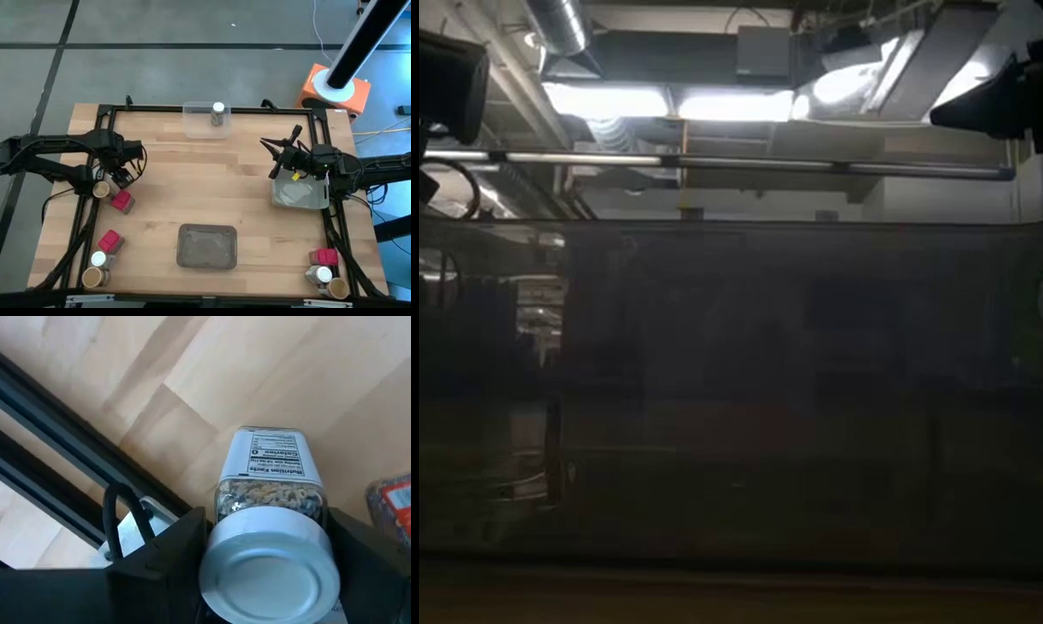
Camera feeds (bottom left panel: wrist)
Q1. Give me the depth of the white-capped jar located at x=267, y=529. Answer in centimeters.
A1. 7.7 cm

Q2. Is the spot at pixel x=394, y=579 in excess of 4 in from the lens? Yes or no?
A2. No

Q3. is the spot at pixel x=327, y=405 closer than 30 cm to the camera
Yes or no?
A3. Yes

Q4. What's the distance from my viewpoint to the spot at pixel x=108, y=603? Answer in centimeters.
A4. 4.2 cm

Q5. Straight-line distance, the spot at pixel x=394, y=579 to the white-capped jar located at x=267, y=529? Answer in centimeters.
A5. 3.2 cm

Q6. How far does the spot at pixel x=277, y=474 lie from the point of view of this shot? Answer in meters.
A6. 0.106 m

